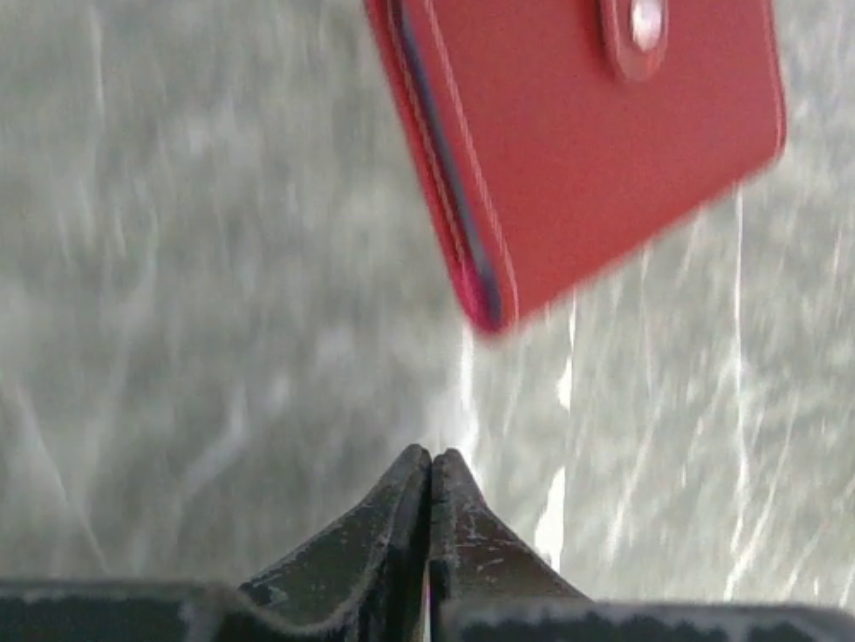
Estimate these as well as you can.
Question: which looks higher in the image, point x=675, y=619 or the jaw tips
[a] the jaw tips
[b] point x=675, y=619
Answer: [a]

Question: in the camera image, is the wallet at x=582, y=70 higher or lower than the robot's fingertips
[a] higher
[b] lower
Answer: [a]

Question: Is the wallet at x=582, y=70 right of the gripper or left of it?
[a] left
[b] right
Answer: [b]

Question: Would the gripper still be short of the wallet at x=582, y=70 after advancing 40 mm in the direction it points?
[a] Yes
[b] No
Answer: [a]

